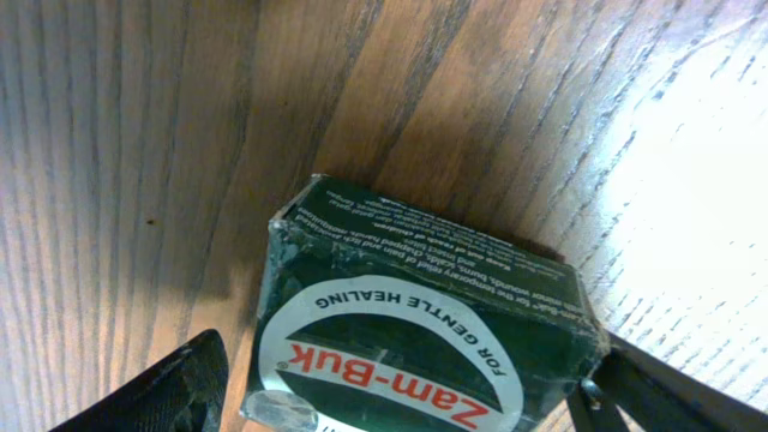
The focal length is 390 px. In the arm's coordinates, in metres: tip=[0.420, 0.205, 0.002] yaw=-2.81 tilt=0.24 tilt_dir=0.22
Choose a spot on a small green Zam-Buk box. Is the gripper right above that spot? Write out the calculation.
Small green Zam-Buk box: pixel (430, 331)
Going straight down, the gripper lands at: (379, 356)
Offset right in the image ~ 0.013 m
Offset up in the image ~ 0.019 m
Image right, in the arm's axes = (cos(yaw), sin(yaw)) = (cos(-2.81), sin(-2.81)) = (-0.946, -0.326)
Image up, in the arm's axes = (-sin(yaw), cos(yaw)) = (0.326, -0.946)
Move = offset right * image right + offset up * image up = 0.013 * (-0.946, -0.326) + 0.019 * (0.326, -0.946) = (-0.006, -0.022) m
New position = tip + move = (0.420, 0.205) + (-0.006, -0.022) = (0.414, 0.183) m
Distance to move = sqrt((-0.006)**2 + (-0.022)**2) = 0.023 m
Lined up (within 0.02 m)? 0.023 >= 0.02, so no
